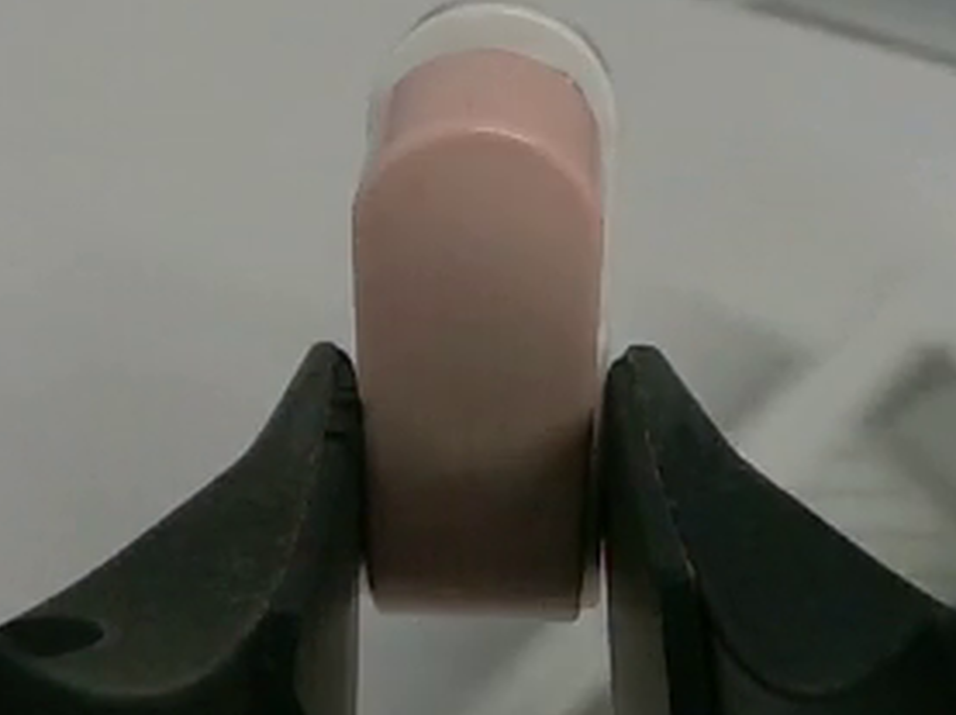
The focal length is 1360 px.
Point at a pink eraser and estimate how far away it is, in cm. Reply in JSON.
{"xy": [484, 233], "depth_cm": 11.5}
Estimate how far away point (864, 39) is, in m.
0.52
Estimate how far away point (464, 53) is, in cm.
12.7
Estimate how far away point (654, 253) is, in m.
0.48
